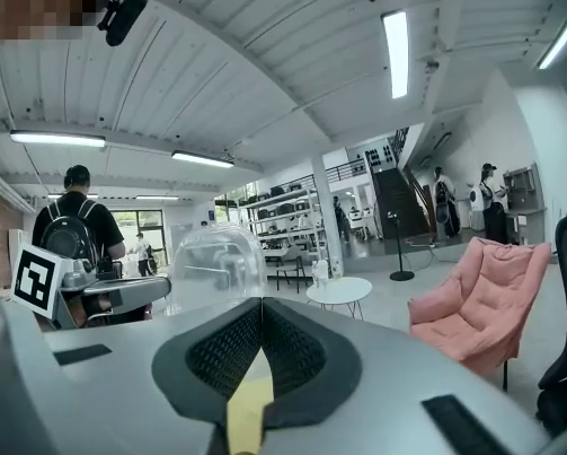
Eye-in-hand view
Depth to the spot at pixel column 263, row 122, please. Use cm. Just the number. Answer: 247
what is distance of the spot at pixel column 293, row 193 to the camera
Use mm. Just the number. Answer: 3486
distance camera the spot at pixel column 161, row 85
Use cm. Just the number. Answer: 120
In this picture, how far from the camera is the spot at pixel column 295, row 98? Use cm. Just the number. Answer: 191
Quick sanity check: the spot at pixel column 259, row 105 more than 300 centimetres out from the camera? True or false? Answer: False.
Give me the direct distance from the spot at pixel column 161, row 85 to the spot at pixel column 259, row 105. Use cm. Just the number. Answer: 129
